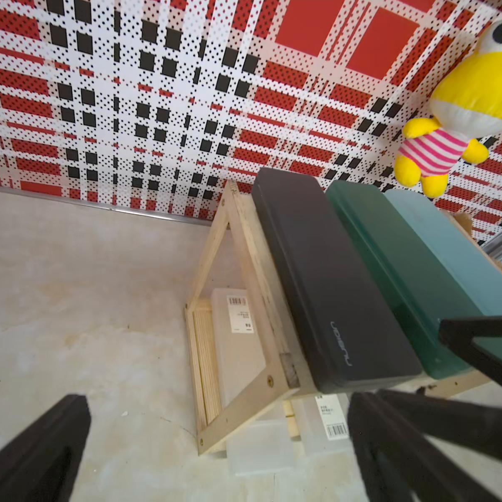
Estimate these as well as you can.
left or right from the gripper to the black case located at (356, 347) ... right
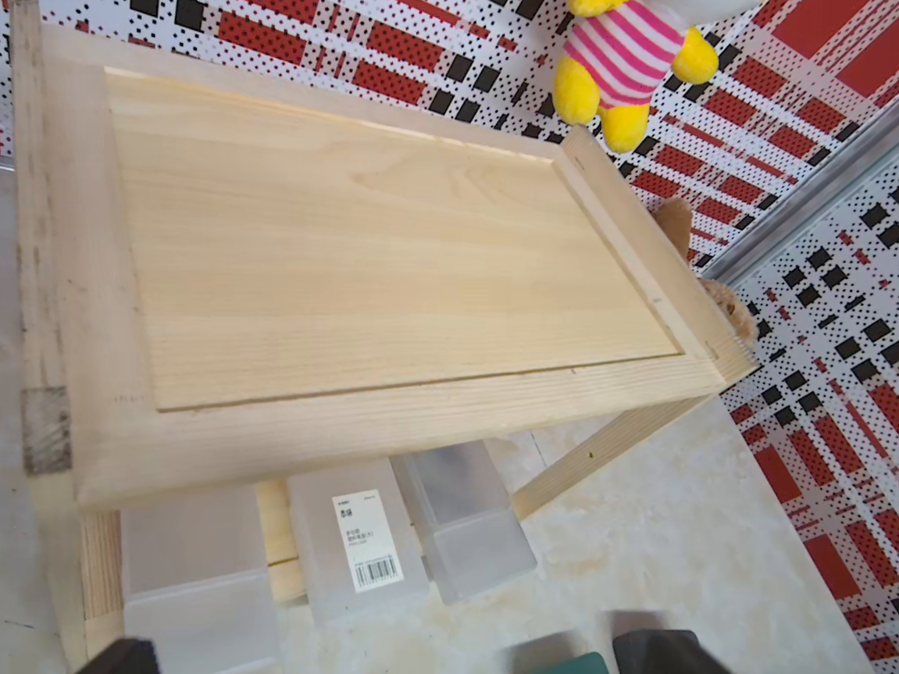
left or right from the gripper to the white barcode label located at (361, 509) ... left
